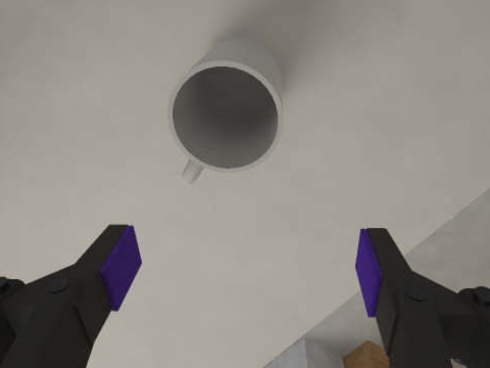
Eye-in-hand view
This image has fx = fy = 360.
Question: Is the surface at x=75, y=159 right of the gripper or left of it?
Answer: Left

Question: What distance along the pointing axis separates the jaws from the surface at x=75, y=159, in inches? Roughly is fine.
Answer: 8 inches

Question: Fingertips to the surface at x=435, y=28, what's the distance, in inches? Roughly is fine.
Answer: 10 inches

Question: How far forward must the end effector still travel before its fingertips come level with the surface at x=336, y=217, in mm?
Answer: 206 millimeters

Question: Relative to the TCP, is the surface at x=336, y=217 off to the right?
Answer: Yes

